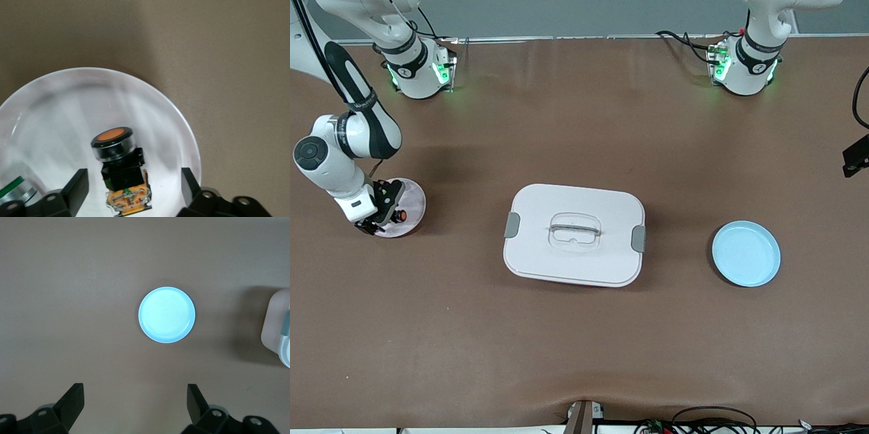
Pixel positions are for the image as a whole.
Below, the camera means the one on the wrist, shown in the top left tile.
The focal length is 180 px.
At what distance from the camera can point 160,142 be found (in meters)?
0.159

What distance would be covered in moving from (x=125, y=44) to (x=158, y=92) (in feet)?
0.171

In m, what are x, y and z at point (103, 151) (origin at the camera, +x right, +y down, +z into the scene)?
(-0.032, 0.032, 0.131)

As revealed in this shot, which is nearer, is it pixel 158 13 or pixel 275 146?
pixel 158 13

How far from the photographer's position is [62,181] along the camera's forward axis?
163mm

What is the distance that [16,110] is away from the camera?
0.144 m

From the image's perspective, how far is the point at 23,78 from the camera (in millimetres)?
151

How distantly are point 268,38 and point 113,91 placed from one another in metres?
0.147

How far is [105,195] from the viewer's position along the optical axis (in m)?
0.166

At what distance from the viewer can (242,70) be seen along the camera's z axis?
15.9 centimetres

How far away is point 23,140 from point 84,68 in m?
0.087

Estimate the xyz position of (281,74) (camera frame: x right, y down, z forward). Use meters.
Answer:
(0.126, -0.032, 0.161)

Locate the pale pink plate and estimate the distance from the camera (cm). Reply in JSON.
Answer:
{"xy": [149, 113], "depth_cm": 15.5}

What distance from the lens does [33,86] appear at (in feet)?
0.456

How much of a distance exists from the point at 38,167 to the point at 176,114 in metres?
0.135

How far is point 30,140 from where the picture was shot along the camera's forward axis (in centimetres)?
15.6

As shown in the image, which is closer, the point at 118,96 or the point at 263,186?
the point at 118,96
